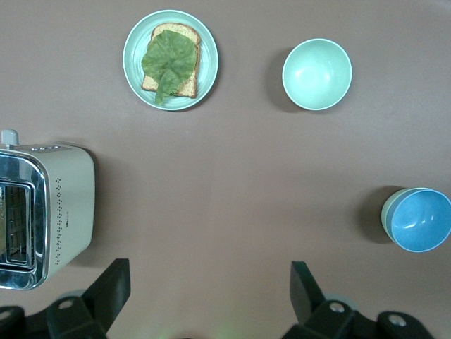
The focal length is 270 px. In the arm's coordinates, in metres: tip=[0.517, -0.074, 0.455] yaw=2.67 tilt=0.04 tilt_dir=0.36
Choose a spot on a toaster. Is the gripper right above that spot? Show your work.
Toaster: pixel (47, 181)
Going straight down, the gripper lands at: (229, 175)
Gap right in the image ≈ -0.303 m
Gap up in the image ≈ 0.015 m, after correcting for the viewing angle (in raw pixels, the point is below the landing spot)
Image right, in the arm's axes = (cos(yaw), sin(yaw)) = (cos(2.67), sin(2.67)) = (-0.891, 0.454)
Image up, in the arm's axes = (-sin(yaw), cos(yaw)) = (-0.454, -0.891)
Move = gap right · image right + gap up · image up = -0.303 · (-0.891, 0.454) + 0.015 · (-0.454, -0.891) = (0.263, -0.151) m
Goal = tip + move = (0.517, -0.074) + (0.263, -0.151) = (0.780, -0.225) m
Distance to move = √(0.263² + (-0.151)²) = 0.303 m
Lined up (within 0.02 m)? 0.303 ≥ 0.02, so no
